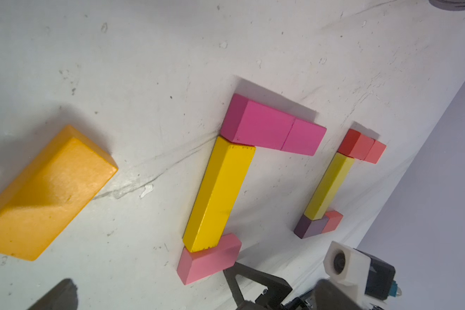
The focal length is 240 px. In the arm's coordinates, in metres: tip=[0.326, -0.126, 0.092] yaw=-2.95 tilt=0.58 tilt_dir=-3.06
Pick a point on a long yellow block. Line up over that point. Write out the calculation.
Long yellow block: at (67, 173)
Going straight down, the gripper lands at: (133, 191)
Offset right in the picture: about -0.031 m
Offset up in the picture: about 0.033 m
Picture right, in the arm's axes = (cos(yaw), sin(yaw)) = (cos(-2.95), sin(-2.95)) = (-0.982, -0.190)
Picture up, in the arm's axes = (-sin(yaw), cos(yaw)) = (0.190, -0.982)
Move = offset right * picture right + offset up * picture up = -0.031 * (-0.982, -0.190) + 0.033 * (0.190, -0.982) = (0.037, -0.027) m
New position = tip + move = (0.326, -0.126) + (0.037, -0.027) = (0.363, -0.153) m
Distance to move = sqrt(0.037^2 + (-0.027)^2) = 0.046 m
Lined up before moving (within 0.02 m)? 0.046 >= 0.02, so no
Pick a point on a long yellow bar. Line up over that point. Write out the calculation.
Long yellow bar: at (340, 164)
Going straight down, the gripper lands at: (133, 191)
Offset right in the picture: about 0.251 m
Offset up in the picture: about -0.063 m (measured parallel to the ground, though from here the point appears above the landing spot)
Picture right, in the arm's axes = (cos(yaw), sin(yaw)) = (cos(-2.95), sin(-2.95)) = (-0.982, -0.190)
Picture up, in the arm's axes = (-sin(yaw), cos(yaw)) = (0.190, -0.982)
Move = offset right * picture right + offset up * picture up = 0.251 * (-0.982, -0.190) + (-0.063) * (0.190, -0.982) = (-0.258, 0.014) m
New position = tip + move = (0.326, -0.126) + (-0.258, 0.014) = (0.068, -0.112) m
Distance to move = sqrt((-0.258)^2 + 0.014^2) = 0.258 m
Lined up before moving (within 0.02 m)? 0.258 >= 0.02, so no
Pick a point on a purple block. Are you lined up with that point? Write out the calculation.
Purple block: at (256, 125)
Going straight down, the gripper lands at: (133, 191)
Offset right in the picture: about 0.086 m
Offset up in the picture: about 0.028 m
Picture right, in the arm's axes = (cos(yaw), sin(yaw)) = (cos(-2.95), sin(-2.95)) = (-0.982, -0.190)
Picture up, in the arm's axes = (-sin(yaw), cos(yaw)) = (0.190, -0.982)
Move = offset right * picture right + offset up * picture up = 0.086 * (-0.982, -0.190) + 0.028 * (0.190, -0.982) = (-0.079, -0.044) m
New position = tip + move = (0.326, -0.126) + (-0.079, -0.044) = (0.247, -0.170) m
Distance to move = sqrt((-0.079)^2 + (-0.044)^2) = 0.090 m
Lined up (within 0.02 m)? 0.090 >= 0.02, so no
